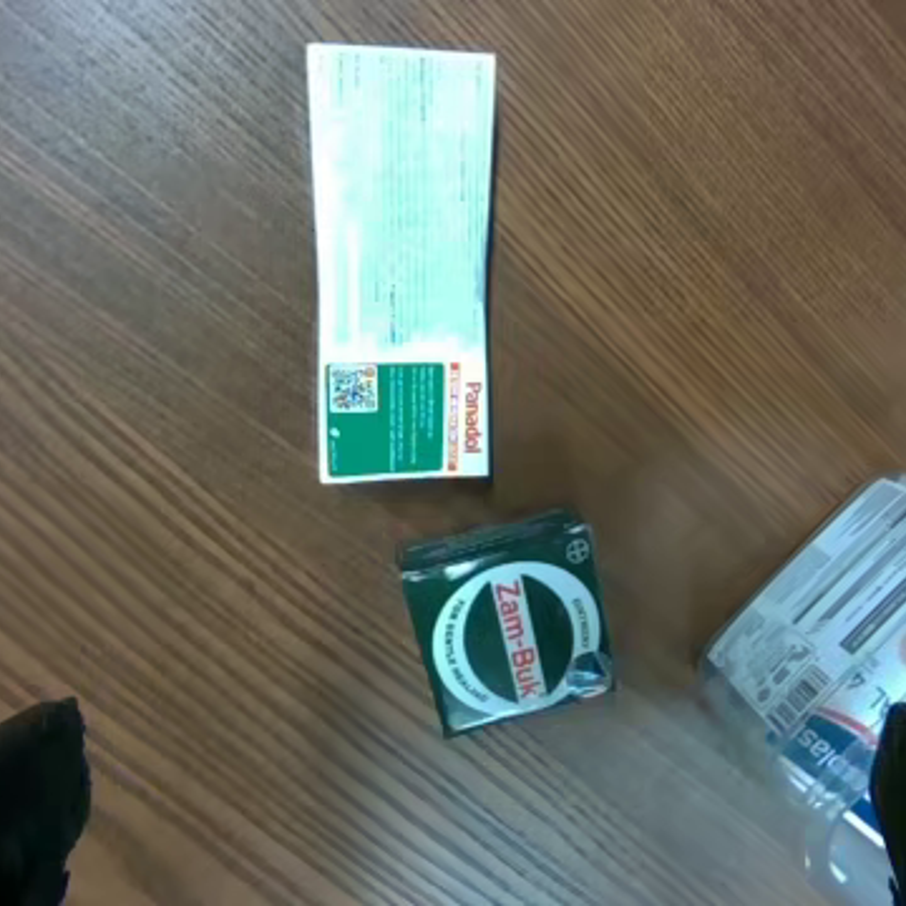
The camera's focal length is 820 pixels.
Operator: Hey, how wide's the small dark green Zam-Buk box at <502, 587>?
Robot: ~6.0 cm
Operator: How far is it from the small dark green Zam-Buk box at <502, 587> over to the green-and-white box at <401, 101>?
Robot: ~14.5 cm
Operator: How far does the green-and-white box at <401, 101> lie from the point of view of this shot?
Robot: ~21.9 cm
